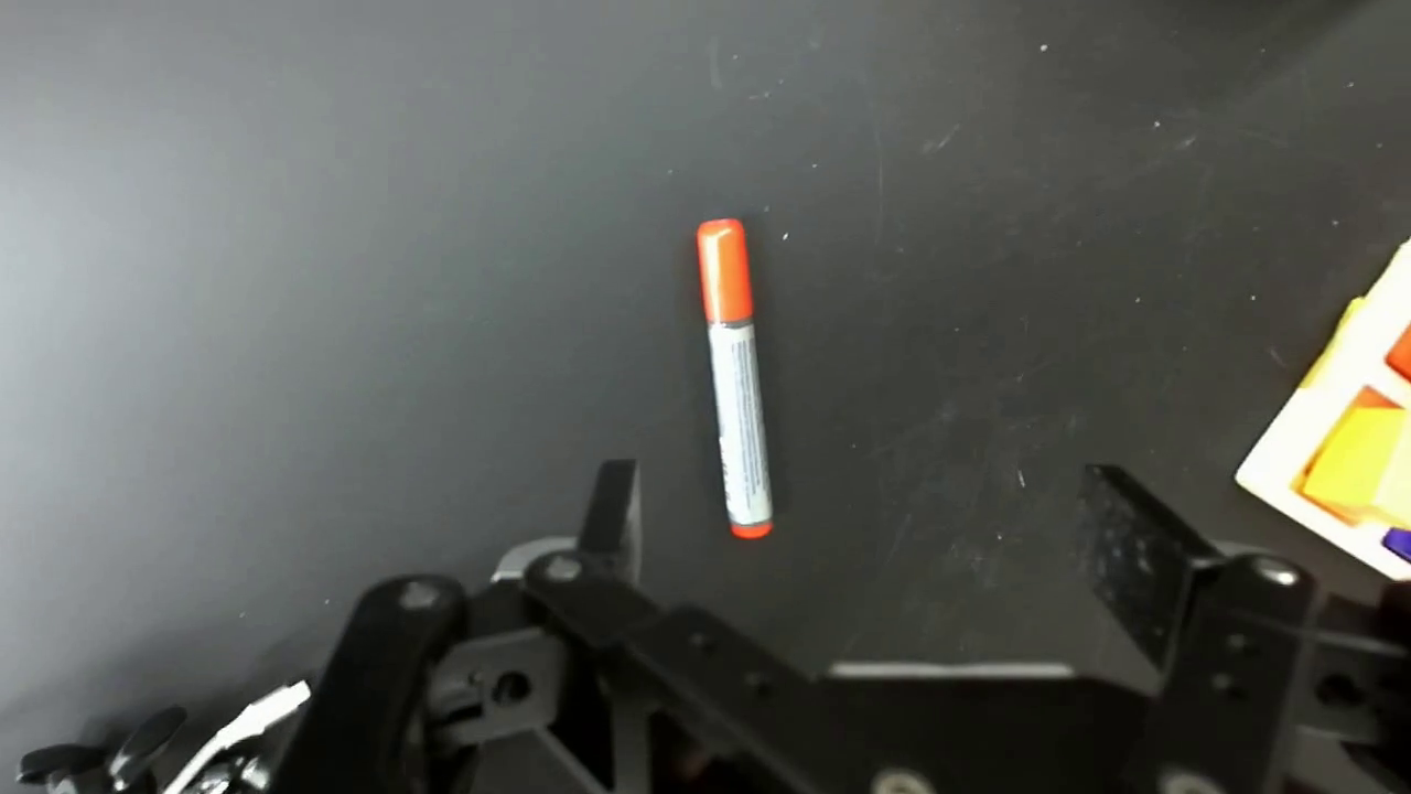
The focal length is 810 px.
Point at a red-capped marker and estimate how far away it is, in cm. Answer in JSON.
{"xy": [722, 233], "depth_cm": 30.0}
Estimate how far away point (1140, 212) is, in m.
0.338
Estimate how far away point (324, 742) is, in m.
0.083
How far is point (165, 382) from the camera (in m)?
0.299
